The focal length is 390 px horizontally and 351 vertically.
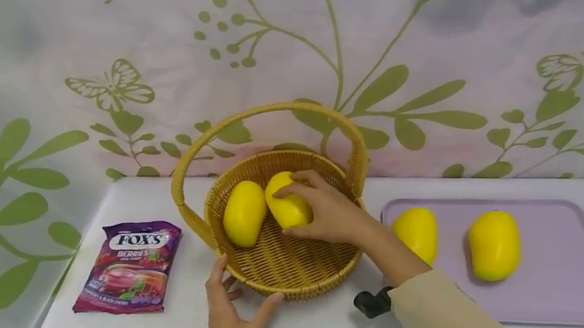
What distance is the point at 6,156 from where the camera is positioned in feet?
1.929

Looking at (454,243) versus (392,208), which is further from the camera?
(392,208)

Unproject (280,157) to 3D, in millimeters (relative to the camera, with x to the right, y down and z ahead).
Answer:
(-18, -11, 671)

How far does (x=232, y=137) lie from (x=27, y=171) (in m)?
0.315

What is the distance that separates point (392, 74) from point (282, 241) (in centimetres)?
31.2

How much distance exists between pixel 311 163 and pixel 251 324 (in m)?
0.303

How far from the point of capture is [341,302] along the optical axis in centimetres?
53.5

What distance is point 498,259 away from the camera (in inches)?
19.86

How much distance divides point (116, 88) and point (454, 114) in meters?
0.472

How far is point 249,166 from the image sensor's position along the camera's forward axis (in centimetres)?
65.5

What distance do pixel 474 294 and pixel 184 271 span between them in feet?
1.382

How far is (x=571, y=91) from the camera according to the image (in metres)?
0.515

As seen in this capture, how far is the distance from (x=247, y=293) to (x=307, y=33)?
1.300ft

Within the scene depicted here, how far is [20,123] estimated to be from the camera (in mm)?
580

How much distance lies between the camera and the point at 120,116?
611 millimetres

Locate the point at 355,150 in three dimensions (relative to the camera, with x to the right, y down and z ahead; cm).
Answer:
(8.3, -2.0, 51.3)

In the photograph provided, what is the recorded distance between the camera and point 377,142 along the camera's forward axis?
617 mm

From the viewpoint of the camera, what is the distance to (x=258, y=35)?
1.600 ft

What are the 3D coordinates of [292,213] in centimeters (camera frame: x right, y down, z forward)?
(0.1, 7.7, 54.6)
